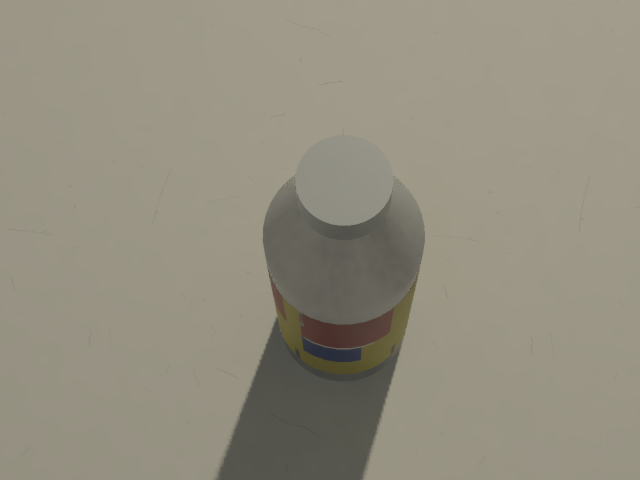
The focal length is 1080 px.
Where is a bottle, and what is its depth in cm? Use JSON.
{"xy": [343, 259], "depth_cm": 34.7}
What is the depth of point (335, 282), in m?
0.355
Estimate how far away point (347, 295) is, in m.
0.359
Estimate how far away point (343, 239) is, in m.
0.335
